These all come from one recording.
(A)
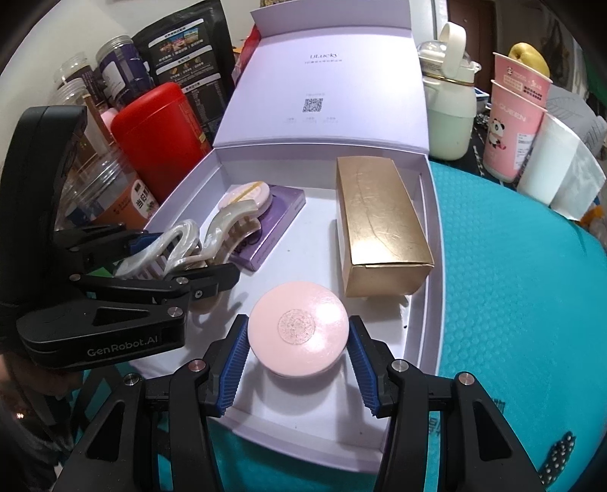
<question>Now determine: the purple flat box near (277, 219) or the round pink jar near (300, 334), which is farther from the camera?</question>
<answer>The purple flat box</answer>
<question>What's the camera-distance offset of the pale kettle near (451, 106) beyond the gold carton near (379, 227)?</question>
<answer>Around 61mm</answer>
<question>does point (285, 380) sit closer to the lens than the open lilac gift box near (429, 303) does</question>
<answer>No</answer>
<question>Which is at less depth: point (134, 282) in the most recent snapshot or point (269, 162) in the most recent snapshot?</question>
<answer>Point (134, 282) in the most recent snapshot</answer>
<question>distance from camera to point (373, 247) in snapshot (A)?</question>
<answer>Around 113mm</answer>
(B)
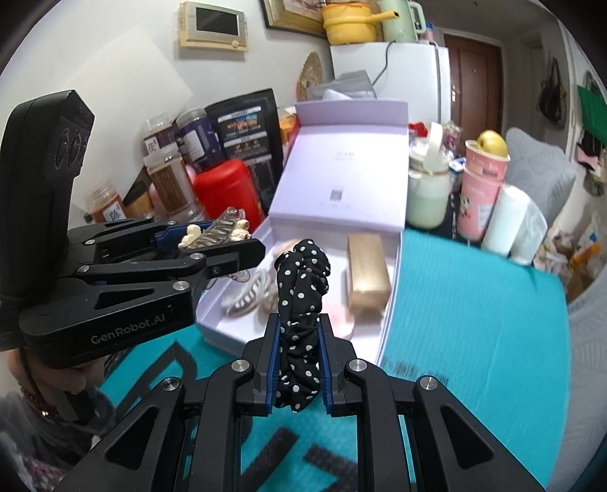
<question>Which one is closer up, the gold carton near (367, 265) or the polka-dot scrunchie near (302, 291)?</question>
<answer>The polka-dot scrunchie</answer>
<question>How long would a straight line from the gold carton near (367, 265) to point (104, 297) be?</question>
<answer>Around 253mm</answer>
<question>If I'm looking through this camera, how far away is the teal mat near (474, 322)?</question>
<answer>Around 237mm</answer>
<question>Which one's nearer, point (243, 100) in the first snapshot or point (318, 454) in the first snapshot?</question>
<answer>Point (318, 454) in the first snapshot</answer>
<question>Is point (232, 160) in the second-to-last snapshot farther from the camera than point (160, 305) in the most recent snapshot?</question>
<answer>Yes</answer>
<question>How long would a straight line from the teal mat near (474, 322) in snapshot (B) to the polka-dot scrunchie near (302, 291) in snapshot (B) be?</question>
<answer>Around 271mm</answer>
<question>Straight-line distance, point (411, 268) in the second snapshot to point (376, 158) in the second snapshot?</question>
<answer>Around 190mm</answer>
